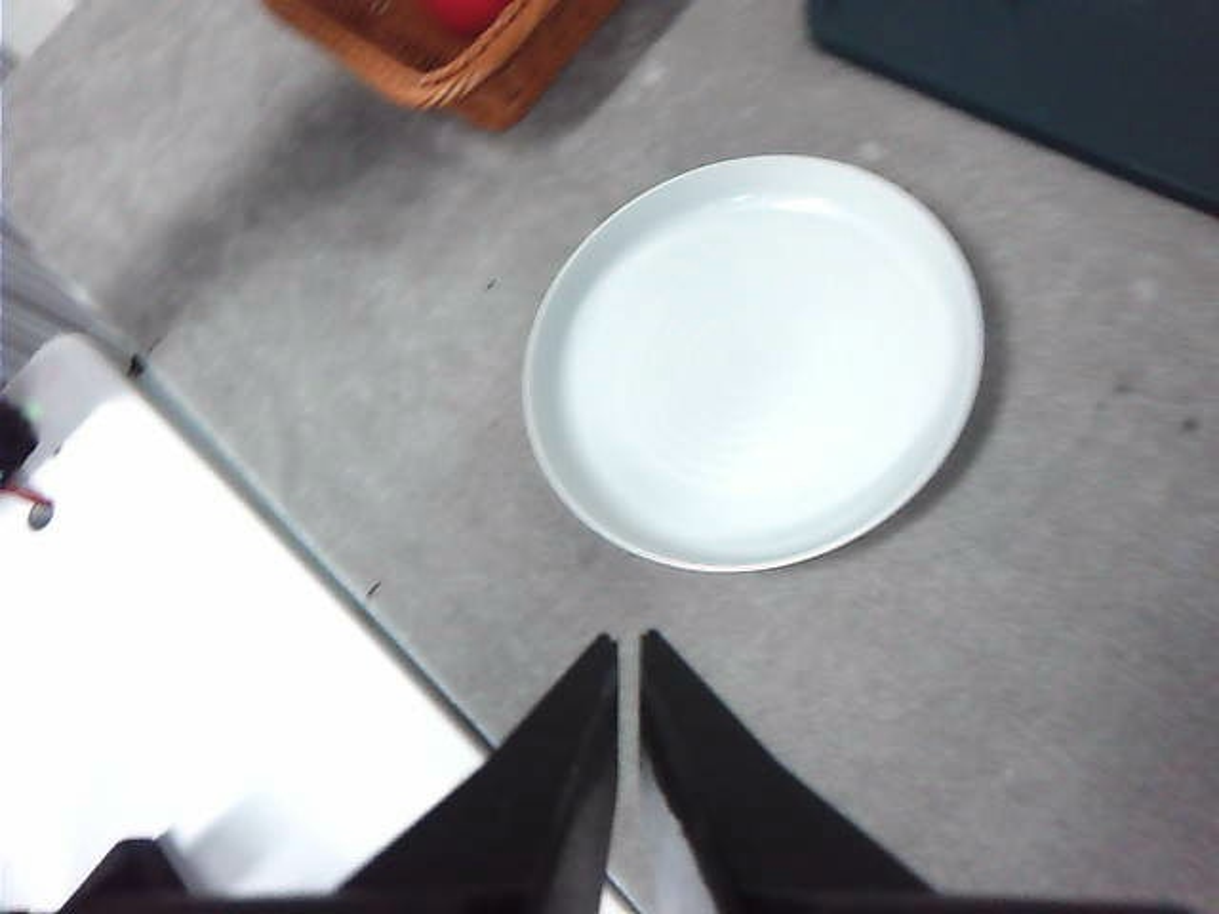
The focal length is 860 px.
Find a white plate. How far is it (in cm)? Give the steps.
Pixel: (755, 357)
Edges: (524, 363), (983, 363)
Apparent size = 983 - 524 = 459 px
Physical size ≈ 18.7 cm
Distance = focal length × physical size / apparent size = 860 × 18.7 / 459 = 35.0 cm
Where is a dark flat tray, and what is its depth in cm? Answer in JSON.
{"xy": [1031, 86], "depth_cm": 35.8}
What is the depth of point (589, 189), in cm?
42.6
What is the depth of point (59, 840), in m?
0.397
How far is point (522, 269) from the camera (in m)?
0.423
